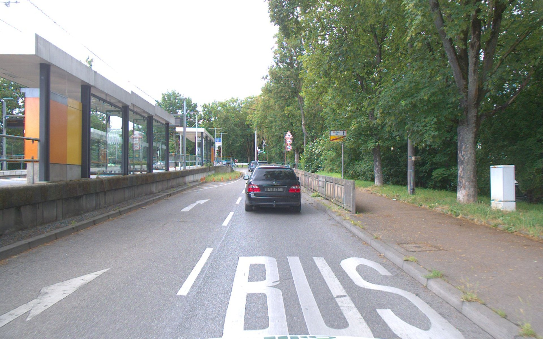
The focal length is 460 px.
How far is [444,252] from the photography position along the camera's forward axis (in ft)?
24.4

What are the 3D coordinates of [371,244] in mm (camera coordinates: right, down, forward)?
(1843, 1441, 8850)

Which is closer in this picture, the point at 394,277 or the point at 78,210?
the point at 394,277

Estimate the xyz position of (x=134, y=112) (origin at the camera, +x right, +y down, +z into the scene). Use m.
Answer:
(-5.14, -1.90, 16.60)

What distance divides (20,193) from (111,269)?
9.50 feet

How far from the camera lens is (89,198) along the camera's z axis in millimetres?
11875

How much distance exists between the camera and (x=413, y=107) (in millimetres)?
14049

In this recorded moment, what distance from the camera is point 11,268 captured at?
6.52 metres

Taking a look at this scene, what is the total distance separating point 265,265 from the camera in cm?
706

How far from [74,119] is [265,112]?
189 ft

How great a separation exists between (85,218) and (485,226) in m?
9.14

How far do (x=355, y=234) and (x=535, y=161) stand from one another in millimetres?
8541

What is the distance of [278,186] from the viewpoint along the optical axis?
13.3m

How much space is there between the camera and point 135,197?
16269 mm

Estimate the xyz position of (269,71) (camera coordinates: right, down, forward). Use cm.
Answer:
(-65, -954, 4816)

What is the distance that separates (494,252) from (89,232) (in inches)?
308

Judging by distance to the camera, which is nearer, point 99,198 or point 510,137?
point 99,198

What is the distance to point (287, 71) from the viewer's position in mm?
46867

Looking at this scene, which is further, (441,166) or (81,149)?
(441,166)

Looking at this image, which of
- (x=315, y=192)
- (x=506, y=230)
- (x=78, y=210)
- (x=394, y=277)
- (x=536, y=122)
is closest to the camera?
(x=394, y=277)

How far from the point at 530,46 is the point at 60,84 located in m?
12.3

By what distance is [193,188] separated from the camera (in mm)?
26464

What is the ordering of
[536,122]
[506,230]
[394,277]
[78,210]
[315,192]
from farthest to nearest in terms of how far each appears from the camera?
[315,192] → [536,122] → [78,210] → [506,230] → [394,277]
